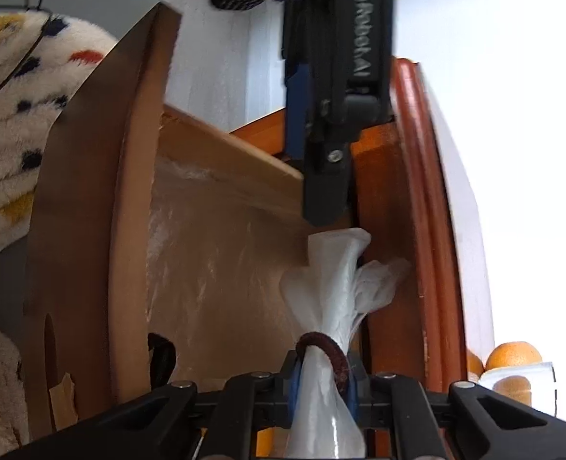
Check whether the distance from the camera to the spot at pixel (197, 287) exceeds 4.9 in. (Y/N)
Y
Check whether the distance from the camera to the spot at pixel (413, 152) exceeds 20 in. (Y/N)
N
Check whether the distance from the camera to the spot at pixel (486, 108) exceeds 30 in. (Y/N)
N
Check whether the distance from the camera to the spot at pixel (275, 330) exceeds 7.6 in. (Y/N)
Y
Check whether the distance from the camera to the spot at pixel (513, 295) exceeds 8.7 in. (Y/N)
Y
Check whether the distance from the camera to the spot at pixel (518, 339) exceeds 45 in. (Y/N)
N
